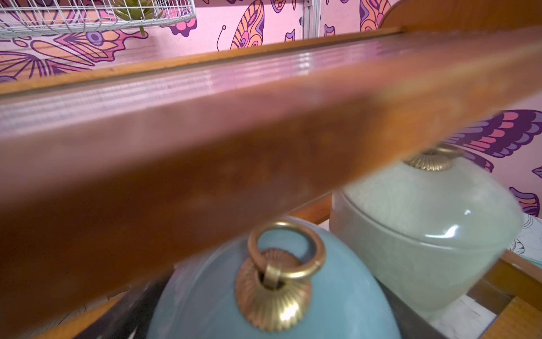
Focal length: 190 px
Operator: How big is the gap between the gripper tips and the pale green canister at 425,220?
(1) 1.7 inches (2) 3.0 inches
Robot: 2
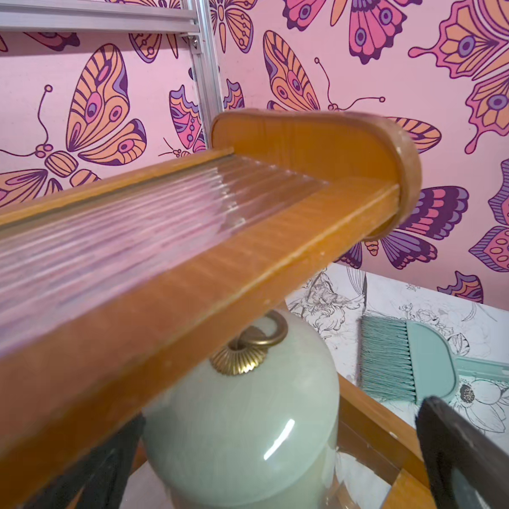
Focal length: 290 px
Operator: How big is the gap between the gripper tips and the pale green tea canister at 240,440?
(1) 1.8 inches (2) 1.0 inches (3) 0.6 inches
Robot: 3
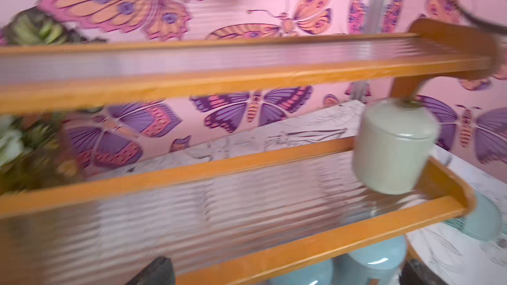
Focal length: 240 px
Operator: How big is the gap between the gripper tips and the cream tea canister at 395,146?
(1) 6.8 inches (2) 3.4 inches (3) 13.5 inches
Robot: 1
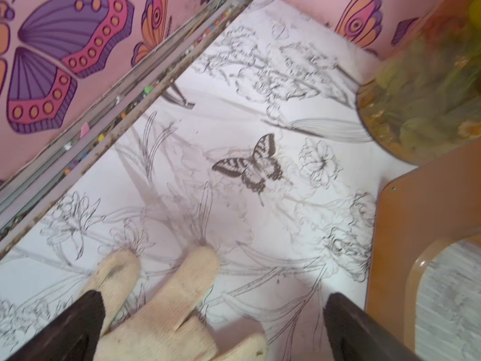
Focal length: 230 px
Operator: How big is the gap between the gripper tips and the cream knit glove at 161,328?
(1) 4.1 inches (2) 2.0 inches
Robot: 1
